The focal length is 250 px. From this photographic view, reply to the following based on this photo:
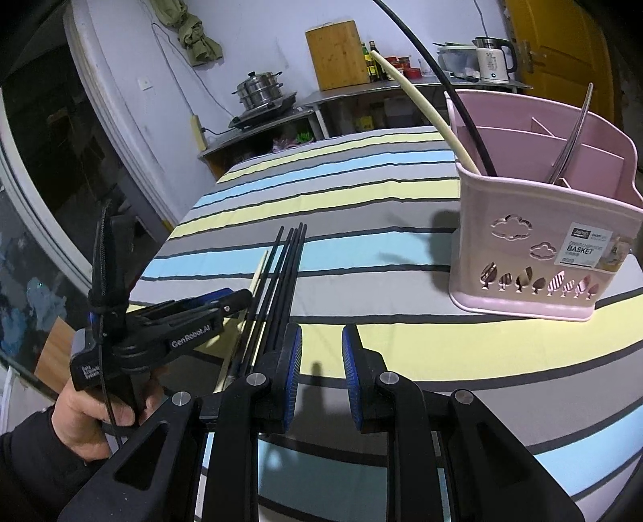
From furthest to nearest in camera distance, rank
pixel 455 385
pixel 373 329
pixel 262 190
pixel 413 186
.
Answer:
pixel 262 190, pixel 413 186, pixel 373 329, pixel 455 385

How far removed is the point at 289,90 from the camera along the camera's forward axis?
4.248ft

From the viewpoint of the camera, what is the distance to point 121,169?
131.4cm

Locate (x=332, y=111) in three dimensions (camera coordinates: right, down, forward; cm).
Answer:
(7.4, -91.2, 121.4)

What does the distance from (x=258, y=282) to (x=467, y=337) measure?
20.8 cm

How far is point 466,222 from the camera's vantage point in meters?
0.124

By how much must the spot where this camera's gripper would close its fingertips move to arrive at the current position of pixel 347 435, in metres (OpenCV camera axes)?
(0.017, 0.071, 0.004)

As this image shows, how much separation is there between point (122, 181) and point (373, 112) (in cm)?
190.3

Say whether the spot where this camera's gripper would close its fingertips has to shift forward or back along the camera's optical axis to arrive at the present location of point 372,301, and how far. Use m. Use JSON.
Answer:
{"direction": "forward", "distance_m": 0.069}

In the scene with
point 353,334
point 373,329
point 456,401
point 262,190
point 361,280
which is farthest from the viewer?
point 262,190

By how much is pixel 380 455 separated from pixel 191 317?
0.509 ft

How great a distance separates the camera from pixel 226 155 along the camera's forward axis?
54.48 inches

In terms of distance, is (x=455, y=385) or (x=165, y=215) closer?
(x=455, y=385)

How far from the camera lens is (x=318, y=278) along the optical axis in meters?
0.236

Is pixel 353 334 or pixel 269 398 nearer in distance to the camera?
pixel 269 398

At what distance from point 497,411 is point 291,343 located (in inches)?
5.40

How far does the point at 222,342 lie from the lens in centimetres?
22.1

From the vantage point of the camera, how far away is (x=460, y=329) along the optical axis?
0.155m

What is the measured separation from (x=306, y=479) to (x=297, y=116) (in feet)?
4.094

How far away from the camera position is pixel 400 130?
44.7 cm

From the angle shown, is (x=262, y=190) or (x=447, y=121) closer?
(x=262, y=190)

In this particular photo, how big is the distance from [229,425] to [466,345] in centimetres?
15.7

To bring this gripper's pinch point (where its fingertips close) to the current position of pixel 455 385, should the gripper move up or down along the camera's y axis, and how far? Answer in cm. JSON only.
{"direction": "down", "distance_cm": 3.9}

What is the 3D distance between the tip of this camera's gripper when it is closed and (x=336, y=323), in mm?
68

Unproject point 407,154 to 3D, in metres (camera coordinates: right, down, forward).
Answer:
(0.144, -0.189, 0.357)

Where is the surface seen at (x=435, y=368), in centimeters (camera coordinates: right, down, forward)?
(7.7, 6.7, 14.4)

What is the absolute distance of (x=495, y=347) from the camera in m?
0.134
